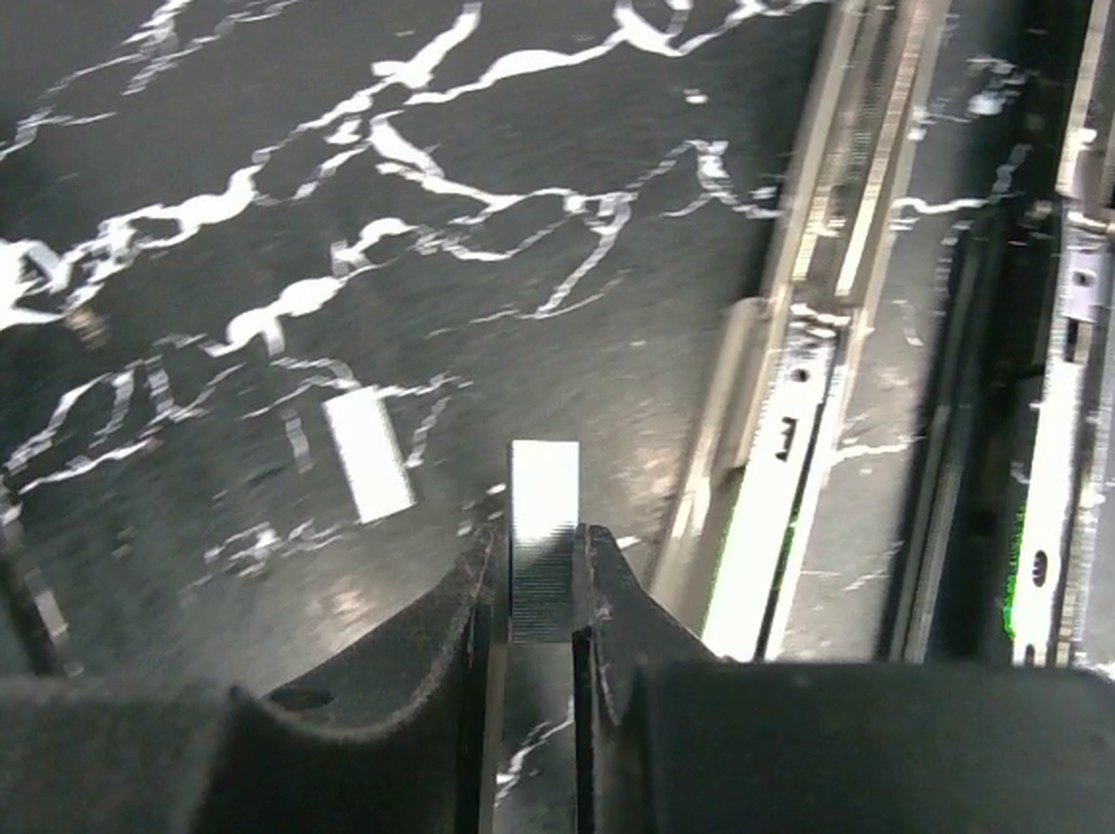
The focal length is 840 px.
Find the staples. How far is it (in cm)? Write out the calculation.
Location: (543, 495)
Edge pixels: (544, 441), (544, 641)
Apparent span = 641 - 441 = 200 px
Real span ~ 3.5 cm
Distance from the camera = focal length * real span / apparent span = 840 * 3.5 / 200 = 14.7 cm
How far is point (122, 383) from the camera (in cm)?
21.2
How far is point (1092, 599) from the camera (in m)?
0.221
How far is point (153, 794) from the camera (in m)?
0.031
